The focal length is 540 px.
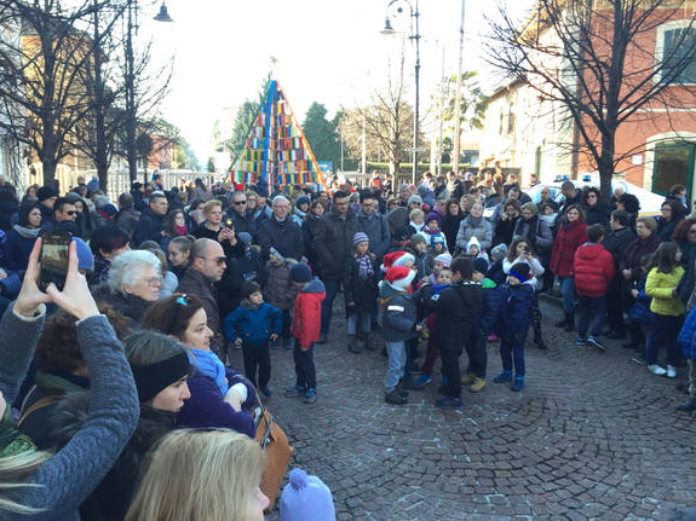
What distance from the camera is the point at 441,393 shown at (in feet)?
19.4

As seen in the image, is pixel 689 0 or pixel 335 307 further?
pixel 689 0

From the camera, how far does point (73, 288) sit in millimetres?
1637

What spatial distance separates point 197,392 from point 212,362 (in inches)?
19.3

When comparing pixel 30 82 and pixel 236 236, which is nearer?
pixel 236 236

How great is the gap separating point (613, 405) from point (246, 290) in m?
3.95

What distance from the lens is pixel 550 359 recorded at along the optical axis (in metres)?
7.06

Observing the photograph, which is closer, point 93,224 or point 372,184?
point 93,224

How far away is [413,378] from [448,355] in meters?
1.00

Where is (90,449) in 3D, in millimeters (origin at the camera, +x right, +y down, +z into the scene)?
(-700, 512, 1467)

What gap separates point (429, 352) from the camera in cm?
618

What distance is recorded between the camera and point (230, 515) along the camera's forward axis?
1381 millimetres

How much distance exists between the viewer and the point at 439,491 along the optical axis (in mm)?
4081

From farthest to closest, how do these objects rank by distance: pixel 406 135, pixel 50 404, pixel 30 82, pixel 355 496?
pixel 406 135 > pixel 30 82 > pixel 355 496 > pixel 50 404

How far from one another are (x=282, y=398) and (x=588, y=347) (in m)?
4.37

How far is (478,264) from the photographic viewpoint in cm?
611

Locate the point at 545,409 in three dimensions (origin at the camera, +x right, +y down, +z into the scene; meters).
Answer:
(2.00, 1.51, 5.50)

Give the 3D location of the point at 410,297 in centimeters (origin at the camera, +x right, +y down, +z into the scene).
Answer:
(67, 40, 579)

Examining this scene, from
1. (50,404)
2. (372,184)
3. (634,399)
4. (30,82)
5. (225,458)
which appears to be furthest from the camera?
(372,184)

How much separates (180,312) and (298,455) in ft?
7.22

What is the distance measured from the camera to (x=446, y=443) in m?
4.81

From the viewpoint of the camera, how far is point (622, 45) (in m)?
9.11

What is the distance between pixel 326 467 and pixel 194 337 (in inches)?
79.9
